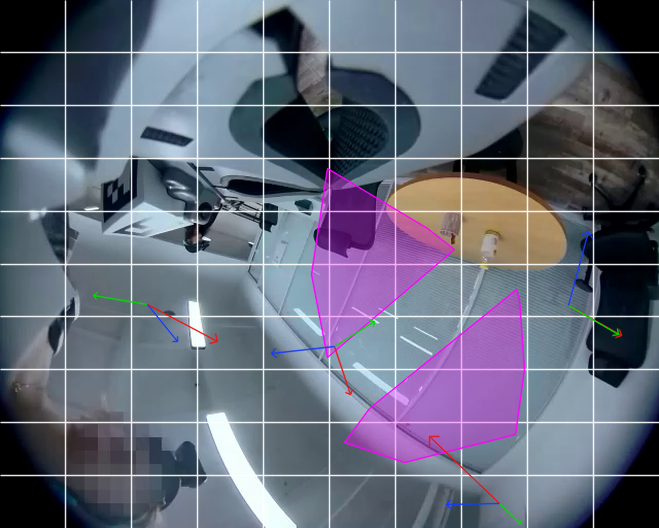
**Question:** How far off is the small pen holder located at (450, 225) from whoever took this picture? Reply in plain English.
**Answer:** Approximately 59 cm.

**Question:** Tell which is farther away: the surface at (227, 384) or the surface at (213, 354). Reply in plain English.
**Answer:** I'd go with the surface at (213, 354).

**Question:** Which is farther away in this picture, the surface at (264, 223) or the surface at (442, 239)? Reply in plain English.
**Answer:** The surface at (264, 223) is deeper.

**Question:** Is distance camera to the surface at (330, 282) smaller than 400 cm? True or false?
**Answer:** true

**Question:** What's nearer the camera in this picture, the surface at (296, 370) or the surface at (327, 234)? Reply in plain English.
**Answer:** I'd say the surface at (327, 234).

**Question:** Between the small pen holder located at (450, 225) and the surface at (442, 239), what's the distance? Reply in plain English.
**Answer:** About 46 cm.

